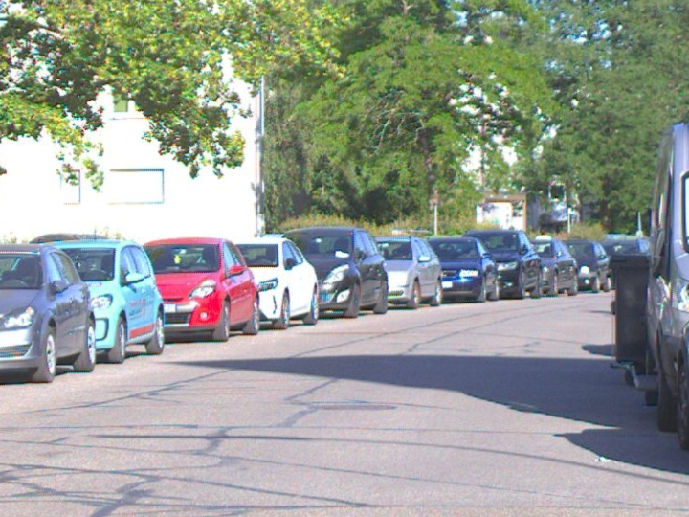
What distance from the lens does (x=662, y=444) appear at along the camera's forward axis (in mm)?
22846

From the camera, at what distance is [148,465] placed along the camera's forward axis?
2053 cm

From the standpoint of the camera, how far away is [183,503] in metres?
18.2

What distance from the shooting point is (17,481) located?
64.0 ft

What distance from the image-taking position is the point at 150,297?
3936cm

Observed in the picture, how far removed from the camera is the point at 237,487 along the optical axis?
1900 cm

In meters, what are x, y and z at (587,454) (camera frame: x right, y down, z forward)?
(1.62, 1.30, 21.90)

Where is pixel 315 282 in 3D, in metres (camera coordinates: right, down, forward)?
(-0.46, 0.39, 51.51)

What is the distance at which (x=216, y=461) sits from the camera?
68.7 ft

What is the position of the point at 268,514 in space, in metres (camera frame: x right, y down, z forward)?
(-0.40, 1.34, 17.34)

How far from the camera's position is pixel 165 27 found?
65767 millimetres

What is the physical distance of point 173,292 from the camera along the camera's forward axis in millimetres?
40643
